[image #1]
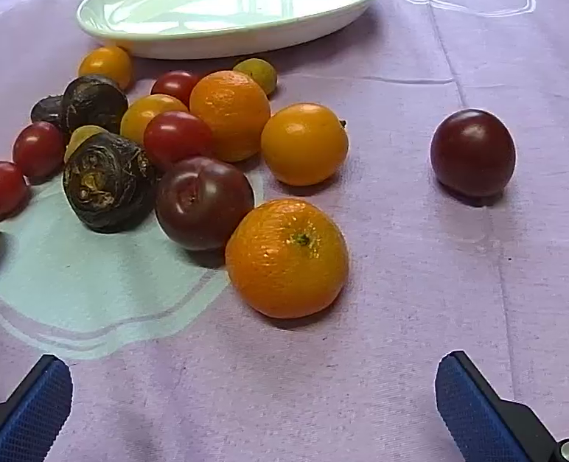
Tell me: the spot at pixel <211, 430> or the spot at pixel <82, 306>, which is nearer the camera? I'd say the spot at pixel <211, 430>.
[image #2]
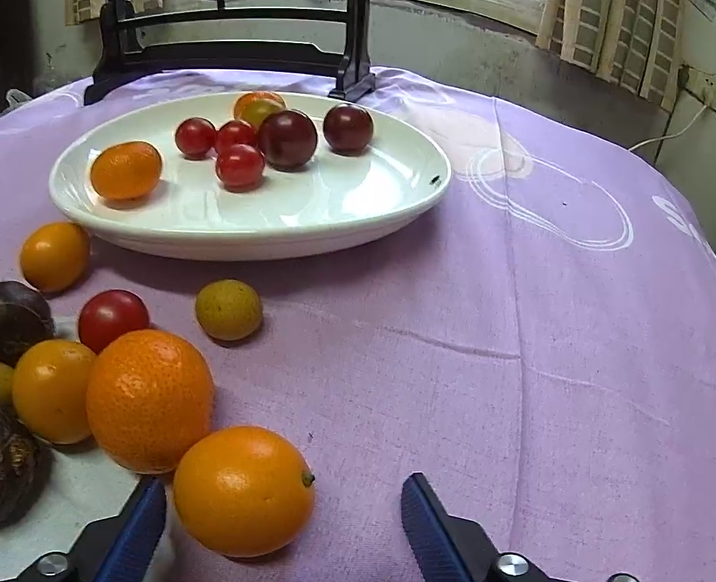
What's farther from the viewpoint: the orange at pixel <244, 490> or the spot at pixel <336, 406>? Farther: the spot at pixel <336, 406>
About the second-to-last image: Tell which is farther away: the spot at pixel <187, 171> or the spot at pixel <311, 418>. The spot at pixel <187, 171>, I'd say.
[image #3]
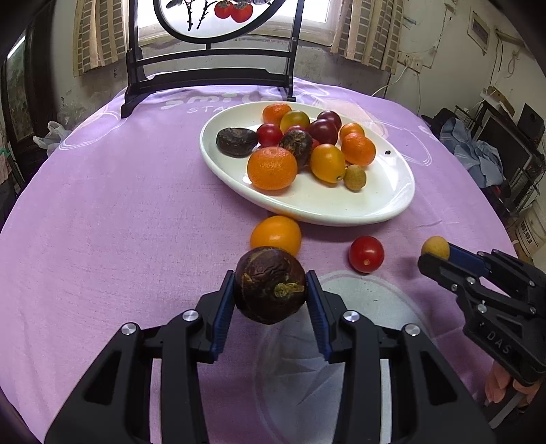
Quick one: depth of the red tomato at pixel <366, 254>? Its depth is about 145 millimeters.
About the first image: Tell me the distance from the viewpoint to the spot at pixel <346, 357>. Depth: 153 millimeters.
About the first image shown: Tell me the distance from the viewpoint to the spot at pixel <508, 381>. About 140 millimeters from the camera.
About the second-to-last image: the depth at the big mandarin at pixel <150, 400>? 102 millimeters from the camera.
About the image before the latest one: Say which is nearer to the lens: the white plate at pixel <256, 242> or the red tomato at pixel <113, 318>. The red tomato is closest.
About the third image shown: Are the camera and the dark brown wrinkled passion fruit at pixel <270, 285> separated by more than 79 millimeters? Yes
